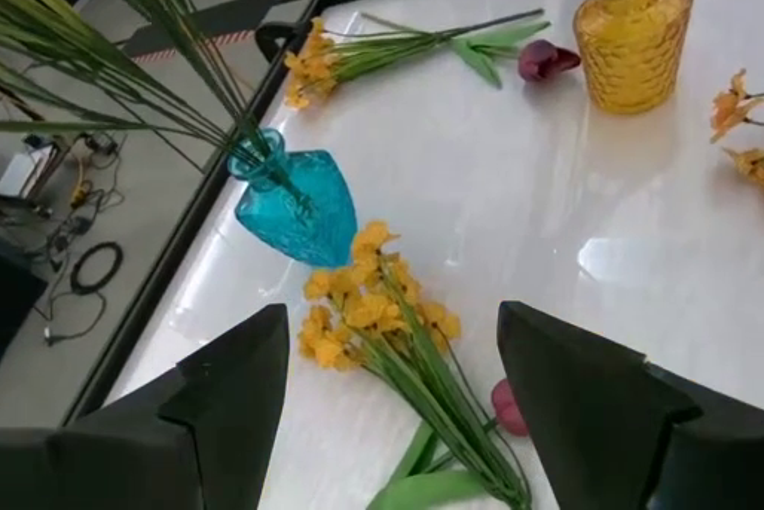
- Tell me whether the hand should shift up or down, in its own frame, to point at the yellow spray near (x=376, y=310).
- Shift down.
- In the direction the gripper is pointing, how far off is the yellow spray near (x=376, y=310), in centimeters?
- Close to 18.9 centimeters.
